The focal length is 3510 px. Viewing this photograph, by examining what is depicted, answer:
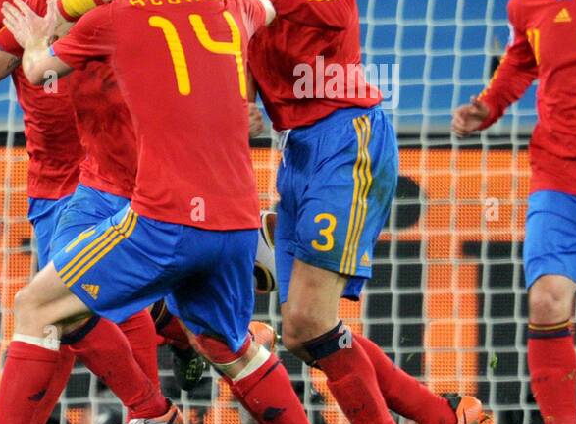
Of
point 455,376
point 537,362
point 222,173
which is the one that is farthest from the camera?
point 455,376

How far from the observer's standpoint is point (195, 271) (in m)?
9.93

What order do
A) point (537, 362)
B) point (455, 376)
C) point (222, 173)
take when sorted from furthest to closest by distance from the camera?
1. point (455, 376)
2. point (537, 362)
3. point (222, 173)

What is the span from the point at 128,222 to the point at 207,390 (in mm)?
6484

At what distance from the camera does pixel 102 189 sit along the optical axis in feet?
37.3

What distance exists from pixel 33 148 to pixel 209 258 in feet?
8.04

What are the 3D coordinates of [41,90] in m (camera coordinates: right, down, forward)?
(-0.84, -0.41, 11.96)

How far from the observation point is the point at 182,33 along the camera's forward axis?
9.90 m

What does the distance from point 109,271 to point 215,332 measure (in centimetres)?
58

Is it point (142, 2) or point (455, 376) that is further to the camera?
point (455, 376)

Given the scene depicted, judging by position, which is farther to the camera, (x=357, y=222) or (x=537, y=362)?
(x=537, y=362)

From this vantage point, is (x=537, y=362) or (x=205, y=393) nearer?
(x=537, y=362)

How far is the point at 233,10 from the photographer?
400 inches

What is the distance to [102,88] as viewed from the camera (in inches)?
442

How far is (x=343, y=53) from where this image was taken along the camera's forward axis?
11208mm

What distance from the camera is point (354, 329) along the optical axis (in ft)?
55.0

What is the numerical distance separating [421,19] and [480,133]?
33.8 inches

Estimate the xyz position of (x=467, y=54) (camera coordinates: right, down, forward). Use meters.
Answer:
(0.91, -0.80, 17.83)

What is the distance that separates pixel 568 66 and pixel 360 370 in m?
2.64

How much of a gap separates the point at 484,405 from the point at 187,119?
6.98 metres

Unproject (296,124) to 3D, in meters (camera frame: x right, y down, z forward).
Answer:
(0.03, -0.28, 11.25)

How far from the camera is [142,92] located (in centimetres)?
985

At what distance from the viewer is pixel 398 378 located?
1154cm
